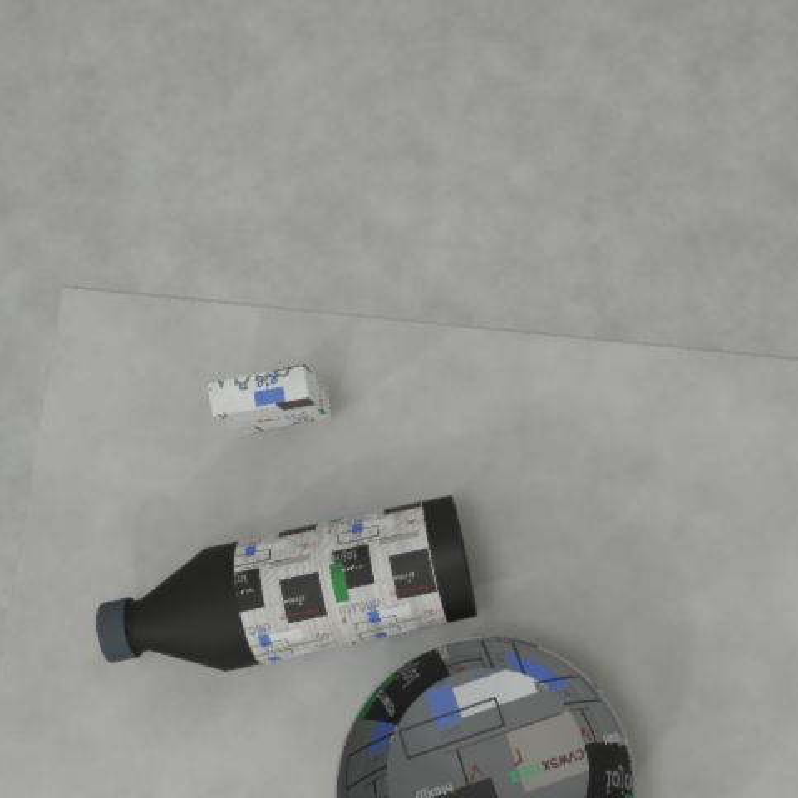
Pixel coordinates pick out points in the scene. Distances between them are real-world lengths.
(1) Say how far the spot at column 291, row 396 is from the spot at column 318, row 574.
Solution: 86 mm
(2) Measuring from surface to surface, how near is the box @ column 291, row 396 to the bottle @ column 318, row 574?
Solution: 56 mm
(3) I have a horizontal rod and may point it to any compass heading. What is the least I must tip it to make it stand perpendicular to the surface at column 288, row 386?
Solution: 90 degrees
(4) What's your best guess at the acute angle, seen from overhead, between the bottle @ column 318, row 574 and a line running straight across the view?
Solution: 11 degrees
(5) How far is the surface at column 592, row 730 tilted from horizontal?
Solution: 60 degrees
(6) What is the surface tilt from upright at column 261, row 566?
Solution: 61 degrees
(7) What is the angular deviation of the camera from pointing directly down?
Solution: 10 degrees
